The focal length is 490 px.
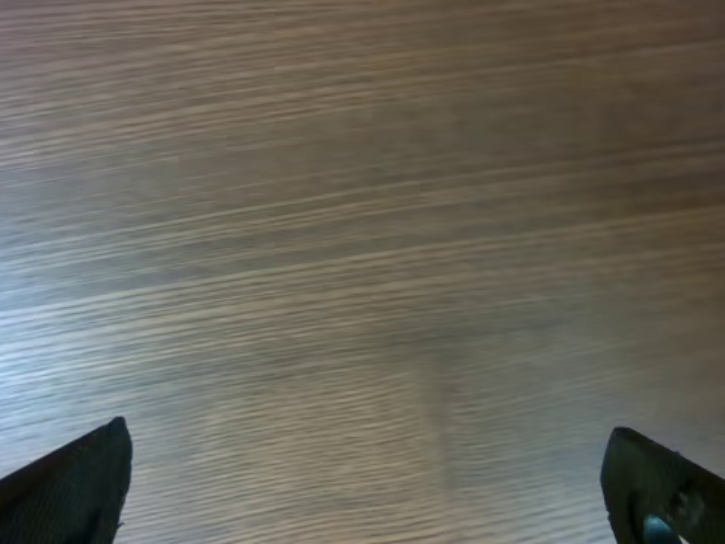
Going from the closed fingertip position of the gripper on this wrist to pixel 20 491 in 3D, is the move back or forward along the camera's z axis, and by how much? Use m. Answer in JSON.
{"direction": "back", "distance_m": 0.028}

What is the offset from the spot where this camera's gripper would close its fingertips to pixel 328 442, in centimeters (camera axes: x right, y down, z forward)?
(-1.4, 3.3, 9.9)

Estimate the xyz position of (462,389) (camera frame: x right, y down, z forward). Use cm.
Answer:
(4.1, 4.8, 19.9)

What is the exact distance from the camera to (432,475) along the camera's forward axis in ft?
0.644

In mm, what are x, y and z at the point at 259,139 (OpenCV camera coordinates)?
(-42, -54, 198)

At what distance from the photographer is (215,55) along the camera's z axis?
0.199 meters

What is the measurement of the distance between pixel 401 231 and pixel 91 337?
12.8cm

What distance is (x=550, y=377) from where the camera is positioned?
0.202 metres

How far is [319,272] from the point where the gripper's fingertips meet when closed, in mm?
109

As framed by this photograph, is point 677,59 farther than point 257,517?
Yes

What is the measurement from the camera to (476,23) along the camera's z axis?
208 millimetres

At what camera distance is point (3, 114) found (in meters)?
0.192

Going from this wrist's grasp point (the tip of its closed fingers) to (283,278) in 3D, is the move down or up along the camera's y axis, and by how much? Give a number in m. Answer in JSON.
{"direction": "up", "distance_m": 0.032}

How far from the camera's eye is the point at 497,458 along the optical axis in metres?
0.199

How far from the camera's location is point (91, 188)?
7.59 inches

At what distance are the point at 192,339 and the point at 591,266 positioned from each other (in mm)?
166

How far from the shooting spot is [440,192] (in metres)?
0.203

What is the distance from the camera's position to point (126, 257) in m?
0.192

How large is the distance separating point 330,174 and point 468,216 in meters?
0.060

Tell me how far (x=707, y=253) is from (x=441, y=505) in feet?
0.515

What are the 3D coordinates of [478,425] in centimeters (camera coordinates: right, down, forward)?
(4.7, 6.2, 19.9)

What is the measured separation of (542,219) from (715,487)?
0.490 ft

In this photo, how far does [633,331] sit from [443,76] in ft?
0.442
